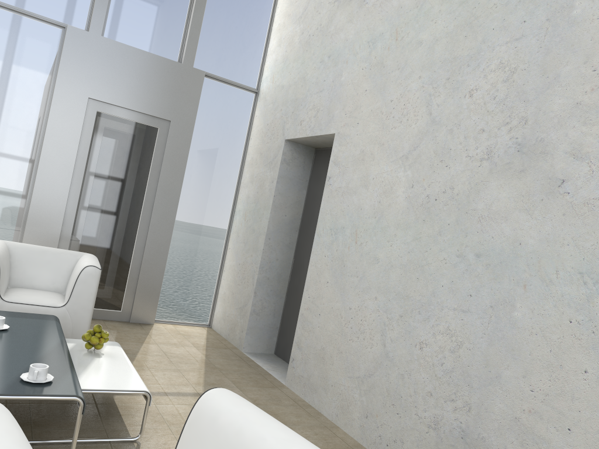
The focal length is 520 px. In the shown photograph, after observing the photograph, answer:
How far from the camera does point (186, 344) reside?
487 cm

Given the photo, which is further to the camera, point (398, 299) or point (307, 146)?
point (307, 146)

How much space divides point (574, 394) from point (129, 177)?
14.1ft

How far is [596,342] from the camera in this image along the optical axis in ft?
7.09

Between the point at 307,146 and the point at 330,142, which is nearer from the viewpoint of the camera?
the point at 330,142

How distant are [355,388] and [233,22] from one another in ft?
13.5

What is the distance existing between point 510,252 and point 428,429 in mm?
1077

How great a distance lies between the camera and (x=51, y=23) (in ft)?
15.8

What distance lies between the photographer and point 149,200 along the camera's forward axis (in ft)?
17.4

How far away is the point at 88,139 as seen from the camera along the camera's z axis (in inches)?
195

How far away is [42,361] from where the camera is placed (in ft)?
8.27

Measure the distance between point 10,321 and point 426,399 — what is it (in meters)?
2.46

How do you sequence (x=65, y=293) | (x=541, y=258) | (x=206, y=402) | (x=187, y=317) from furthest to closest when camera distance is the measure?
(x=187, y=317) > (x=65, y=293) > (x=541, y=258) > (x=206, y=402)

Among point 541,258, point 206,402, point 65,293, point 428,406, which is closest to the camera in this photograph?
point 206,402

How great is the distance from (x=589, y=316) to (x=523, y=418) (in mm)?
567

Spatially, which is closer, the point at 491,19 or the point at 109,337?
the point at 491,19

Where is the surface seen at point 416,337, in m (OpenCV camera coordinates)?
(0.69, 0.66, 3.05)

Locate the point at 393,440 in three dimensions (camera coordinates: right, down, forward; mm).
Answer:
(555, 1277, 3066)

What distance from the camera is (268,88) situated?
5.62m

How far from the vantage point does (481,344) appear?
8.71ft

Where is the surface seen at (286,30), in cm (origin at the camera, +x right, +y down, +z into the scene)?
(-13, -205, 547)

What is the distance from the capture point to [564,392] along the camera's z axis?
2241 mm

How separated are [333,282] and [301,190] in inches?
59.6
